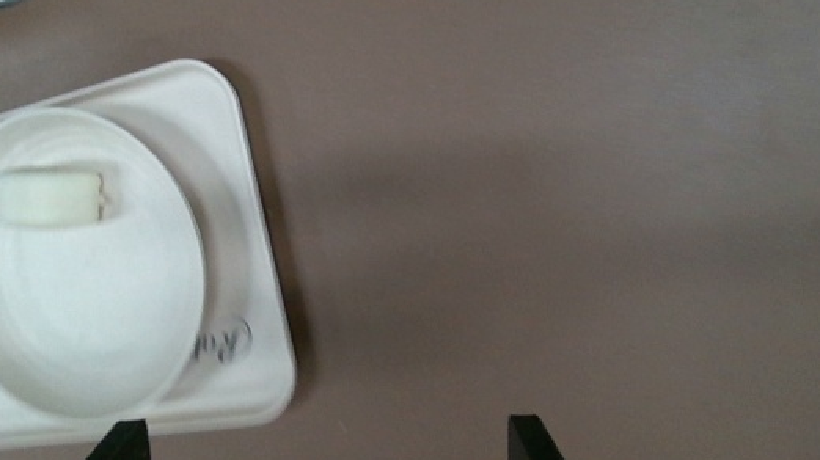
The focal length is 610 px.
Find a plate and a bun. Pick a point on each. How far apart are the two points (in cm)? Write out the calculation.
Plate: pixel (68, 330), depth ≈ 40.7 cm
Bun: pixel (49, 197), depth ≈ 37.4 cm
Offset across the image ≈ 9.0 cm
Depth offset = 40.7 - 37.4 = 3.3 cm
Distance = √(offset across the image² + depth offset²) = √(9.0² + 3.3²) = 9.6 cm
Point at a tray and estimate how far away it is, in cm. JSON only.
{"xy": [248, 299], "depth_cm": 36.5}
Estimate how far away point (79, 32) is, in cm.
38.7
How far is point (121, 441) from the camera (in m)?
0.134
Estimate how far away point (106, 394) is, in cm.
40.2
